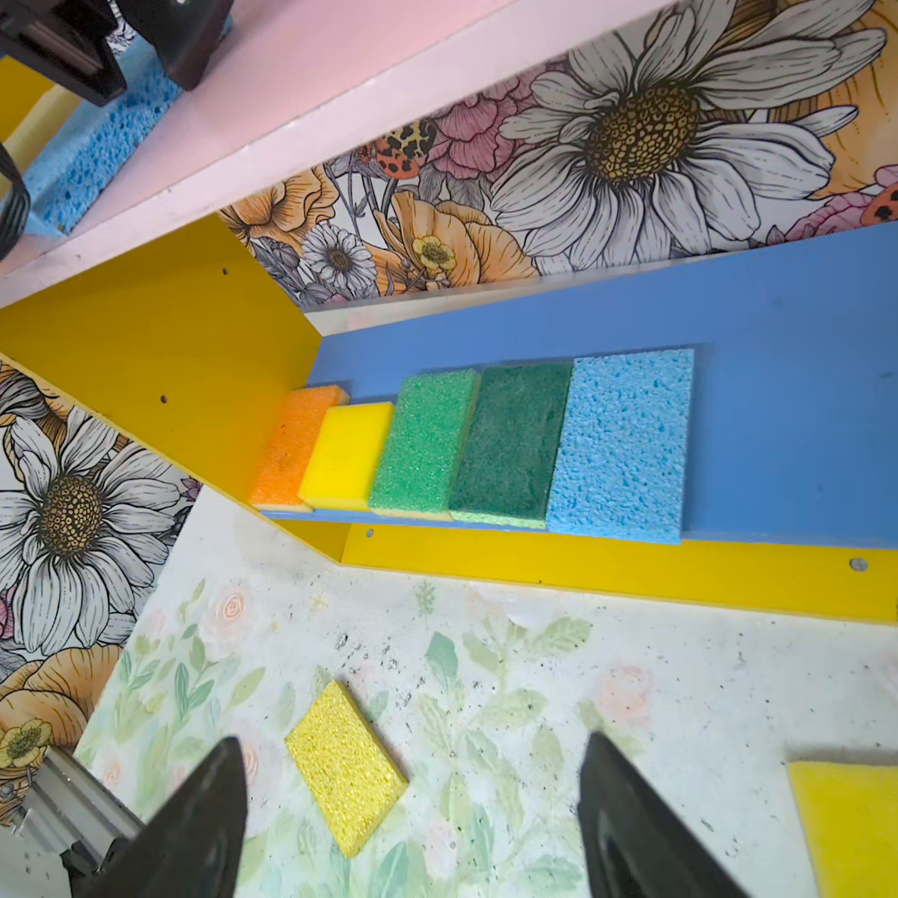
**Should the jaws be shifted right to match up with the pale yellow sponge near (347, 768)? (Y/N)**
N

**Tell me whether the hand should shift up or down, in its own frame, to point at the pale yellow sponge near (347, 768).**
down

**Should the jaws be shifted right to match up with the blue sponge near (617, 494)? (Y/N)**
Y

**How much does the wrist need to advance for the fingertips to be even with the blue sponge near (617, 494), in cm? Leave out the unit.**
20.3

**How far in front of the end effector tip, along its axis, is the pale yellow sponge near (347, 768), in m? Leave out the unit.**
0.240

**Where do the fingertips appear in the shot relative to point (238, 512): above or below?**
below

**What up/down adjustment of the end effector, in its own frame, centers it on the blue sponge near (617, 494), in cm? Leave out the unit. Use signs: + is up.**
-5.8

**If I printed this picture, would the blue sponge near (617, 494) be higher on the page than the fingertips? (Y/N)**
Y

